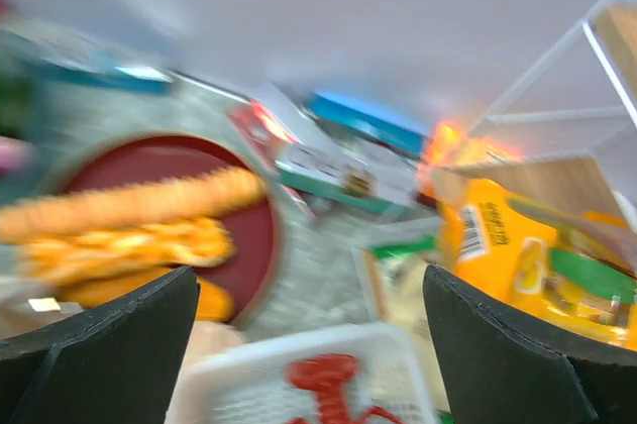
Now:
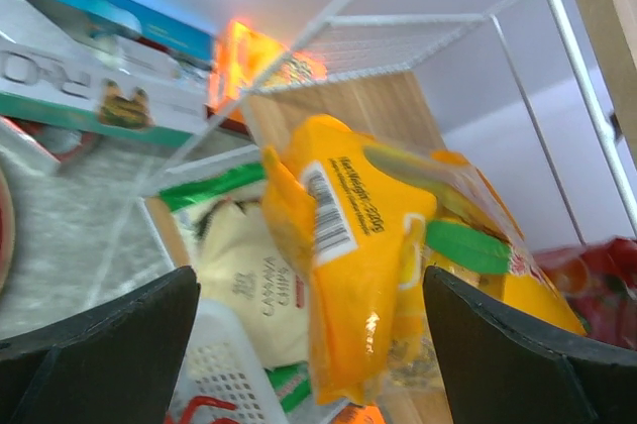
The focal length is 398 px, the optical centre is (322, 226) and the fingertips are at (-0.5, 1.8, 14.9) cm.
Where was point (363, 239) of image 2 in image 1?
[491, 248]
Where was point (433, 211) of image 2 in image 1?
[554, 240]
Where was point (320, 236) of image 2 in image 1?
[463, 246]
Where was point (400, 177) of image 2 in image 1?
[533, 217]
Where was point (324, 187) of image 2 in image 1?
[471, 218]
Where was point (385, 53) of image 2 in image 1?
[558, 142]
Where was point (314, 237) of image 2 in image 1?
[460, 248]
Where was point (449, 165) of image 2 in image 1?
[600, 223]
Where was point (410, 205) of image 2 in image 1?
[533, 232]
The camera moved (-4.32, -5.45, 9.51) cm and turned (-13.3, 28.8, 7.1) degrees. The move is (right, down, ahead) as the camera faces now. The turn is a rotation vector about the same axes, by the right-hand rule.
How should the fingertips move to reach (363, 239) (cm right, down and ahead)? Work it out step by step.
Match in image 1: (491, 248)
Lens distortion: small
Corrected for the turn = (491, 248) rotated by (13.3, -28.8, -7.1) degrees = (278, 147)
Shift in y = 147 − 239 = -92 px
Pixels from centre = 147 − 226 = -79 px
Depth = (focal length × move down − pixels from centre × move ahead) ÷ shift = (398 × (-5.45) − (-79) × 9.51) ÷ (-92) = (-2169.1 − (-751.29)) ÷ (-92) = -1417.81 ÷ (-92) = 15.4 cm
Right of the camera = (x − centre x) × depth ÷ focal length = (363 − 322) × 15.4 ÷ 398 = 1.6 cm
Down from the camera = (y − centre y) × depth ÷ focal length = (239 − 226) × 15.4 ÷ 398 = 0.5 cm
From the fingertips = (right, down, depth) − fingertips = (1.6, 0.5, 15.4) − (-0.5, 1.8, 14.9) = (2.1, -1.3, 0.5) cm
Between the fingers? maybe
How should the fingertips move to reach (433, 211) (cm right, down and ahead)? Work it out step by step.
Match in image 1: (554, 240)
Lens distortion: small
Corrected for the turn = (554, 240) rotated by (13.3, -28.8, -7.1) degrees = (329, 135)
Shift in x = 329 − 433 = -104 px
Pixels from centre = 329 − 322 = 7 px
Depth = (focal length × move right − pixels from centre × move ahead) ÷ shift = (398 × (-4.32) − 7 × 9.51) ÷ (-104) = (-1719.36 − 66.57) ÷ (-104) = -1785.93 ÷ (-104) = 17.2 cm
Right of the camera = (x − centre x) × depth ÷ focal length = (433 − 322) × 17.2 ÷ 398 = 4.8 cm
Down from the camera = (y − centre y) × depth ÷ focal length = (211 − 226) × 17.2 ÷ 398 = -0.6 cm
From the fingertips = (right, down, depth) − fingertips = (4.8, -0.6, 17.2) − (-0.5, 1.8, 14.9) = (5.3, -2.4, 2.3) cm
Between the fingers? no
